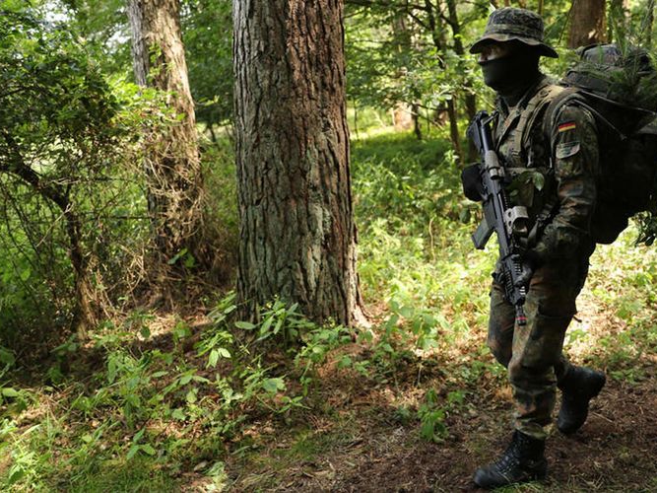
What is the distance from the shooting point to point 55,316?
5.27 m

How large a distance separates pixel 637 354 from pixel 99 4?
10151 mm

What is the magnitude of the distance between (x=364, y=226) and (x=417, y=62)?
2371 mm

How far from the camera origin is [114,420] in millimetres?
4073

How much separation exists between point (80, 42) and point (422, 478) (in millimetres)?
4214

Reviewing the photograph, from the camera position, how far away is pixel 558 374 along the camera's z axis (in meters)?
3.33

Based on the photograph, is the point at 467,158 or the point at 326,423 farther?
the point at 467,158

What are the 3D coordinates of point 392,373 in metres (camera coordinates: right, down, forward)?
(0.48, 0.95, 4.22)

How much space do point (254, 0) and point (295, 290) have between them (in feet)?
7.13

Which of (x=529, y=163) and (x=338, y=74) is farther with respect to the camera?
(x=338, y=74)

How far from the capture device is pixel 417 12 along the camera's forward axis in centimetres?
948

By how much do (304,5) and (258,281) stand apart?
83.3 inches

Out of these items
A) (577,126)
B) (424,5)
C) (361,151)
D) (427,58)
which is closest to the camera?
(577,126)

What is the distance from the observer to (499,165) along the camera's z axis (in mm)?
3075

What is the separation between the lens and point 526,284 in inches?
111

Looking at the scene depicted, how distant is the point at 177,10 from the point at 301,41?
2635mm

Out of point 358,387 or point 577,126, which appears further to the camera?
point 358,387

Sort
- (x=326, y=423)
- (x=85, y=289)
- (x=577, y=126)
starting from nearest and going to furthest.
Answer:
(x=577, y=126) < (x=326, y=423) < (x=85, y=289)

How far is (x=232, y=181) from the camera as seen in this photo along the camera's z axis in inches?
245

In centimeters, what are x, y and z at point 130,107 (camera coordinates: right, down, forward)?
(-171, -120, 499)

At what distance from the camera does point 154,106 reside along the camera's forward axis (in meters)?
5.23

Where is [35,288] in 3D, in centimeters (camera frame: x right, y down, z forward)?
(-262, 38, 519)

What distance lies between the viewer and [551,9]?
9531 mm
